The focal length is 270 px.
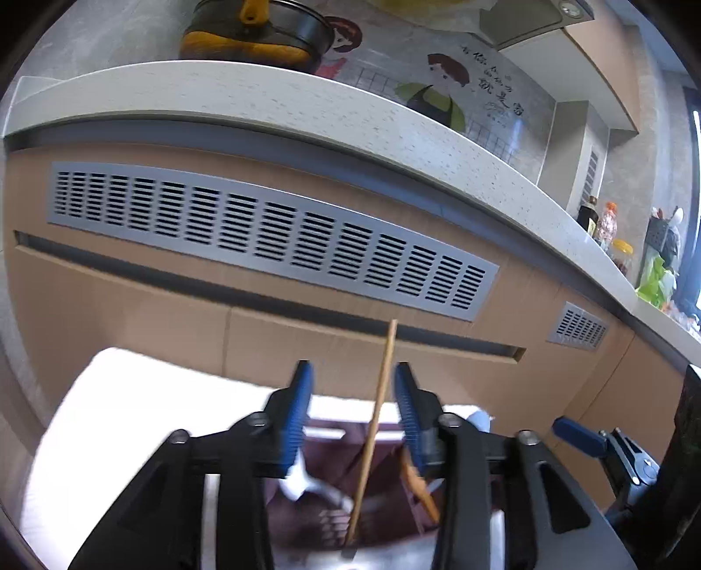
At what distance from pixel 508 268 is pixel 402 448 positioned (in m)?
0.251

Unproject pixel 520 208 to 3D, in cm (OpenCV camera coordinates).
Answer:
(18.3, -9.5, 23.8)

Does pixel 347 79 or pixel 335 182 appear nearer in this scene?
pixel 335 182

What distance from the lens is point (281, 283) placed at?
0.848 feet

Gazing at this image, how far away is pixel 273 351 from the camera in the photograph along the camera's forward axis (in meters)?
0.293

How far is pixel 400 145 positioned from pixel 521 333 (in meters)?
0.324

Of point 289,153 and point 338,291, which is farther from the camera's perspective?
point 338,291

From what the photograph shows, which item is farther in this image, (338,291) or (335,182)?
(338,291)

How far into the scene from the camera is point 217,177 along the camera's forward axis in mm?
204

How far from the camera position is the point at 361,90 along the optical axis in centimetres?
17.3

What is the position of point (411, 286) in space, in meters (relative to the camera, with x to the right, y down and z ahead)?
(0.065, -0.011, 0.283)

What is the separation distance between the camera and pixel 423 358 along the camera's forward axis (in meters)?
0.332

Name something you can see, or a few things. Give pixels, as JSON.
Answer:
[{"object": "thin wooden chopstick", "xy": [373, 431]}]

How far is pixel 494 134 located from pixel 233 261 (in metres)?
0.948

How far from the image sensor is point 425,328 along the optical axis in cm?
31.0

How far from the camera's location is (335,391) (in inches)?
13.03

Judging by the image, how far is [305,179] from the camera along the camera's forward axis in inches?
8.71

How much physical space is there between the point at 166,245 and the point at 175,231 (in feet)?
0.062
